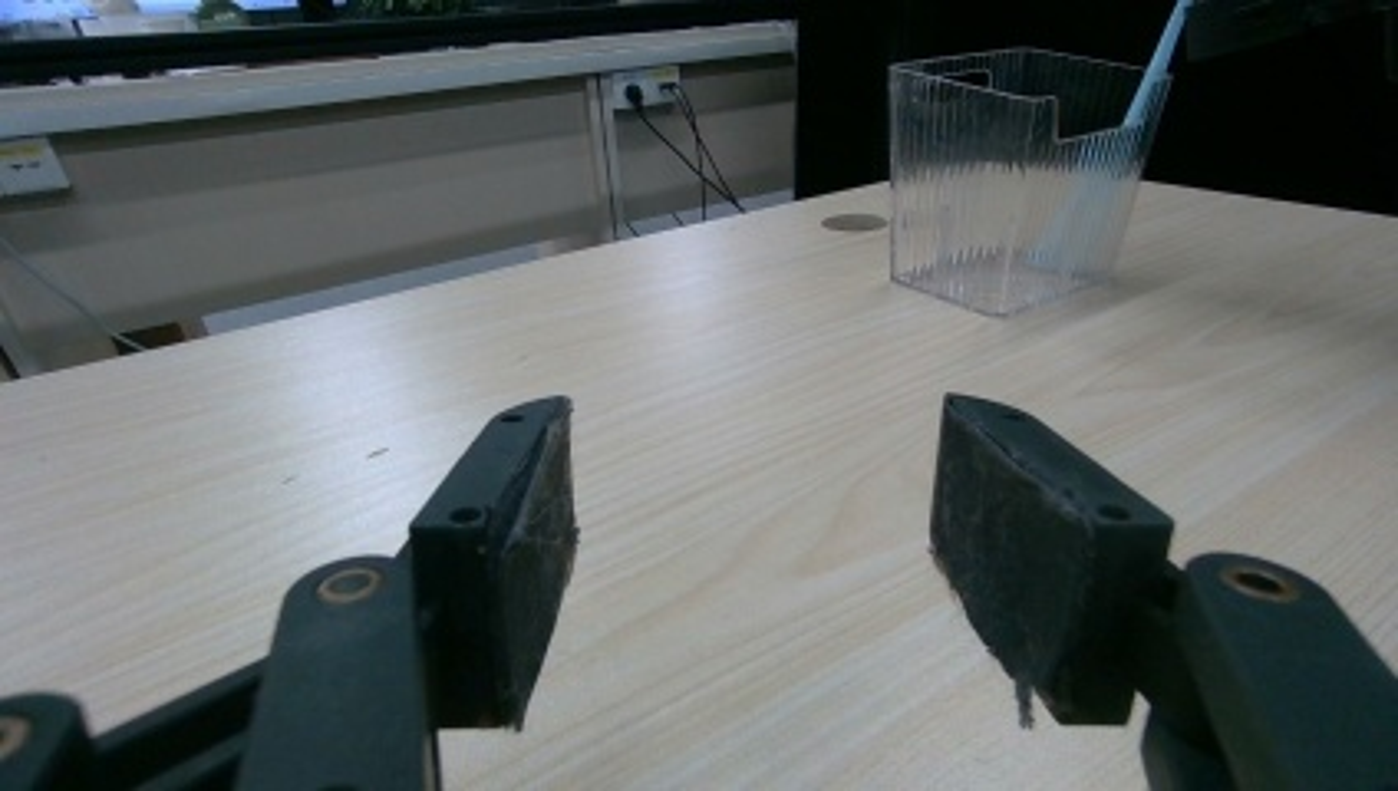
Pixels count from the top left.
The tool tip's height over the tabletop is 0.088 m.
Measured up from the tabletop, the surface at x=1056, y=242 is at 0.034 m.
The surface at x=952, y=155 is 0.076 m above the tabletop.
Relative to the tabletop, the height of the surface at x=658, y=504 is 0.000 m.
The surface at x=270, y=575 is 0.000 m above the tabletop.
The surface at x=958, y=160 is 0.074 m above the tabletop.
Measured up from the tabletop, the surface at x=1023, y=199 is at 0.061 m.
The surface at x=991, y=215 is 0.051 m above the tabletop.
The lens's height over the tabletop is 0.150 m.
